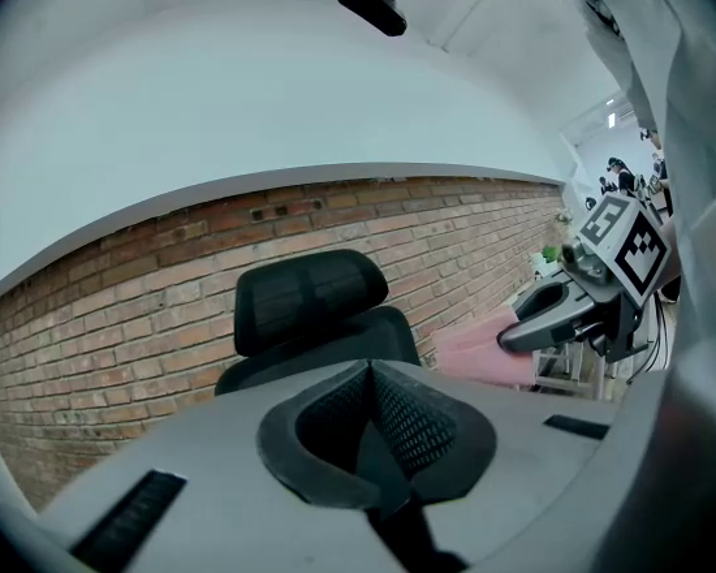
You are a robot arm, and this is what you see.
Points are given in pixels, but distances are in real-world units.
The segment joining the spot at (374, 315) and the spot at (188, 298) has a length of 63.3 centimeters.
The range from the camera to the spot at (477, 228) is 102.7 centimeters.
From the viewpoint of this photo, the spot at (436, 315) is 85.5 centimeters away.
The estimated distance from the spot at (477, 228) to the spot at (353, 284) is 95.0 centimeters.
